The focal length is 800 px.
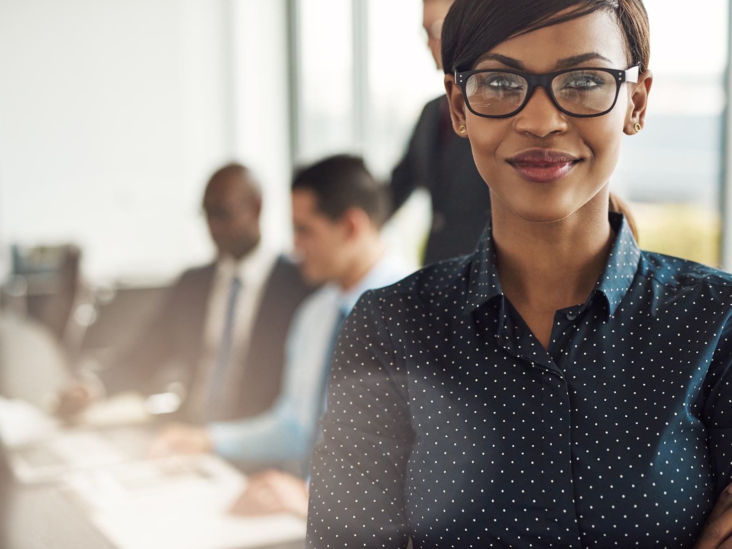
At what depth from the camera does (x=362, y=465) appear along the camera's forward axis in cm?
100

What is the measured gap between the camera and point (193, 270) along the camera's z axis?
313 cm

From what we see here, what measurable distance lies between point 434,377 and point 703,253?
1941 mm

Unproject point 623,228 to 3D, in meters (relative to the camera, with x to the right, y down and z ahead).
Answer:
(0.33, -0.06, 1.02)

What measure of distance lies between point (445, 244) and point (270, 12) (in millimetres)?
4129

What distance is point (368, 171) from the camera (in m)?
2.46

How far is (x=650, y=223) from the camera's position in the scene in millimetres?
2802

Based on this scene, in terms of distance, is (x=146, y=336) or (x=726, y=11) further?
(x=146, y=336)

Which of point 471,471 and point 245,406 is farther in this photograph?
point 245,406

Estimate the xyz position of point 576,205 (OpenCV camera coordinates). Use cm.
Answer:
(24, -8, 93)

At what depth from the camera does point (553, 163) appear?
0.90m

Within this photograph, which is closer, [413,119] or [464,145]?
[464,145]

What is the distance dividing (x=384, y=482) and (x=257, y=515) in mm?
824

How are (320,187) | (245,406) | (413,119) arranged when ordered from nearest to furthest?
(320,187) < (245,406) < (413,119)

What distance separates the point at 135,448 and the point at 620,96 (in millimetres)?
1797

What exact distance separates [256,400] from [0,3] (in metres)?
3.88

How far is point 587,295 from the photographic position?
1001mm

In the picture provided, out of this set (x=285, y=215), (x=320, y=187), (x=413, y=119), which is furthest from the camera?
(x=285, y=215)

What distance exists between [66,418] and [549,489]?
2.07m

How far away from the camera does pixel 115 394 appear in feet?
10.7

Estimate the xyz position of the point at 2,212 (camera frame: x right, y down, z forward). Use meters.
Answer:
(-2.44, -0.41, 5.46)

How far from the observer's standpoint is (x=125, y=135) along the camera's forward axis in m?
5.73

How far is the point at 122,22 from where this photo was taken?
5.65 metres
